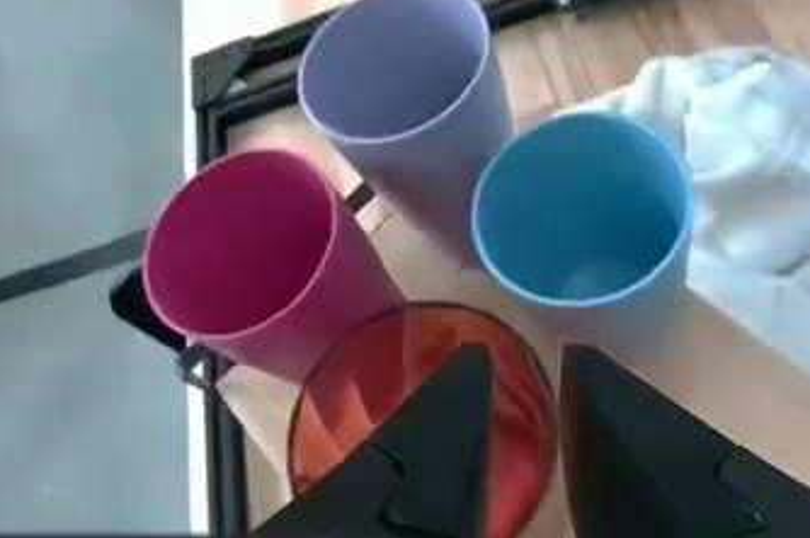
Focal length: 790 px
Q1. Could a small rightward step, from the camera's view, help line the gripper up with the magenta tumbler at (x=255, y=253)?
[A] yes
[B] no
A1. B

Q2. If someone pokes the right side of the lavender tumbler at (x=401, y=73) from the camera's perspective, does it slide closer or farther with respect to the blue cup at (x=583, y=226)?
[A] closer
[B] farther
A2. B

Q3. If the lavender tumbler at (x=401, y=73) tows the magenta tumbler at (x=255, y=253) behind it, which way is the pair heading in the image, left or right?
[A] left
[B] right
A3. B

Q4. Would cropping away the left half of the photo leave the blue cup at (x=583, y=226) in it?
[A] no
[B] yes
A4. B

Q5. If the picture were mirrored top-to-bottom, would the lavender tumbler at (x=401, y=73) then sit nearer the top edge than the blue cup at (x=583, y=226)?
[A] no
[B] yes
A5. A

